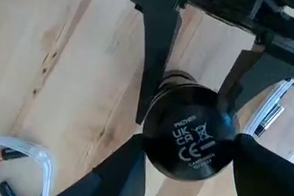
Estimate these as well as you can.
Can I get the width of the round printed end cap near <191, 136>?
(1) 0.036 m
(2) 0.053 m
1
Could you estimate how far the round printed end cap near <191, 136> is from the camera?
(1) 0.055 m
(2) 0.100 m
2
